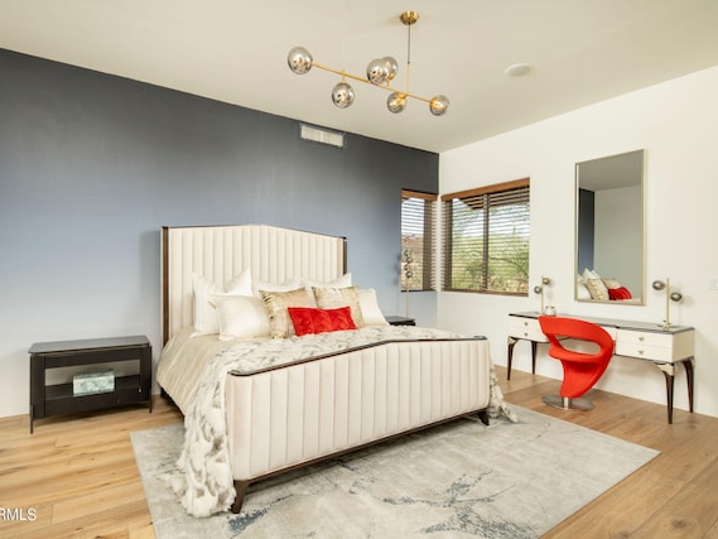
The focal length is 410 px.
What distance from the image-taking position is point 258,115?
4320 millimetres

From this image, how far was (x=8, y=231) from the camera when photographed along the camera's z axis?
123 inches

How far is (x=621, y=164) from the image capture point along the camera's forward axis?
4.02m

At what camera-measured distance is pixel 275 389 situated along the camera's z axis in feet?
6.86

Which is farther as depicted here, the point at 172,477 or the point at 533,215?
the point at 533,215

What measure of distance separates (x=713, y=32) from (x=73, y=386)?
519 cm

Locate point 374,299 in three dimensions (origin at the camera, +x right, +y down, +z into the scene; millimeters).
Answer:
(144, 294, 4020)

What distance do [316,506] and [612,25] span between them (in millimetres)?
3458

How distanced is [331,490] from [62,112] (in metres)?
3.53

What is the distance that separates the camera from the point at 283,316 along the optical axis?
125 inches

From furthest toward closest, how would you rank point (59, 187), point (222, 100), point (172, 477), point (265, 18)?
point (222, 100)
point (59, 187)
point (265, 18)
point (172, 477)

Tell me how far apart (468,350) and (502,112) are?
2.69m

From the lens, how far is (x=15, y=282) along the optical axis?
3.13m

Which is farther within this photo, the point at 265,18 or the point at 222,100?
the point at 222,100

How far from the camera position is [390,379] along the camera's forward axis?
2.59 metres

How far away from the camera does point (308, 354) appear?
90.7 inches

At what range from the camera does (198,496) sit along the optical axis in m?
1.93

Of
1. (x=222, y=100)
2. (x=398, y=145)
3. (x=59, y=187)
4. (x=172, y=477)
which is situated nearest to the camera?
(x=172, y=477)

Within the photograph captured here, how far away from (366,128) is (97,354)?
3.55 metres

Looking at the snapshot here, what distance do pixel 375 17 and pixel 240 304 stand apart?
2238 mm

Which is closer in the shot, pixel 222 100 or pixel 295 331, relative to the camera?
pixel 295 331

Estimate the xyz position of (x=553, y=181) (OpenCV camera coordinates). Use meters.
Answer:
(2.12, -0.96, 4.56)

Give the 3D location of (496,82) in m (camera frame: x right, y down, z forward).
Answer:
(1.20, -1.64, 3.65)
